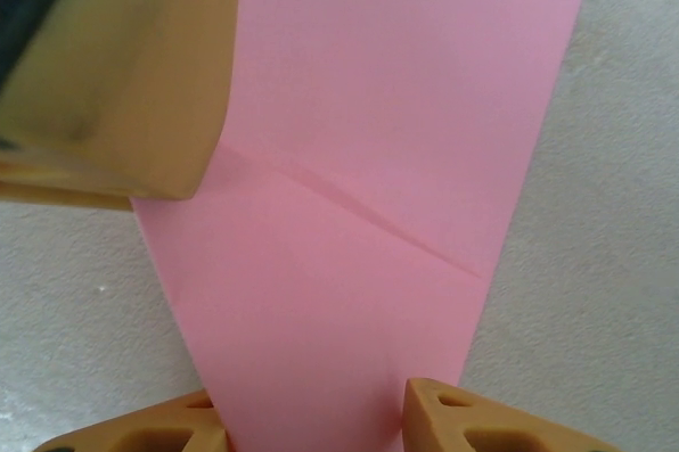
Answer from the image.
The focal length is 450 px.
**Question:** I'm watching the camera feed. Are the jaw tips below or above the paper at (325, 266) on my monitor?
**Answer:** Below

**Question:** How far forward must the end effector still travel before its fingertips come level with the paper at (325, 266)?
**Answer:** Around 2.3 centimeters

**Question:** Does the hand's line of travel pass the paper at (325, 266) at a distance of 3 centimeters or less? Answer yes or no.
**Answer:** Yes

